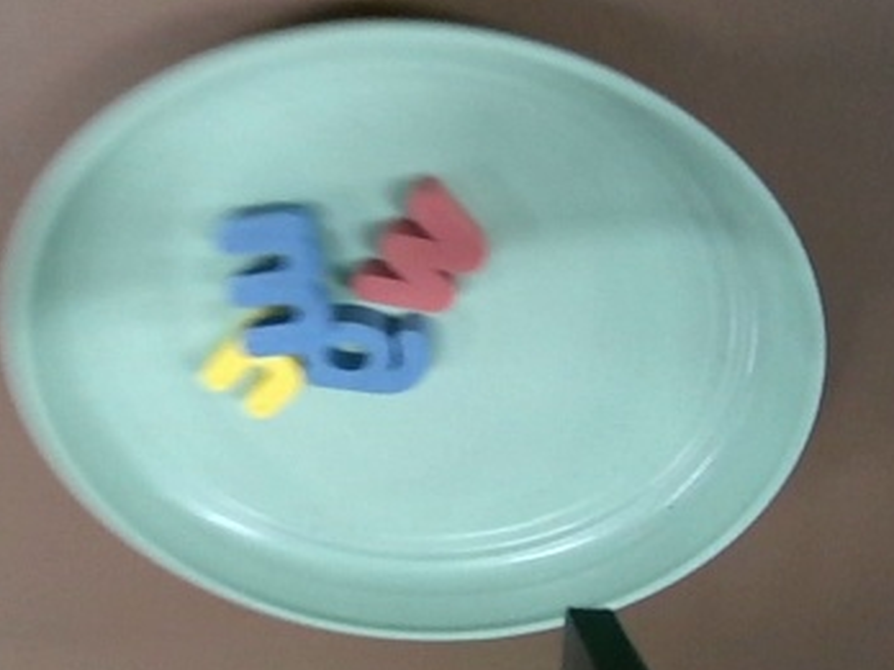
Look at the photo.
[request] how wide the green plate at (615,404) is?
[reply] Around 19.4 centimeters across.
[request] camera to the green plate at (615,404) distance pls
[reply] The green plate at (615,404) sits about 27.1 centimeters away.
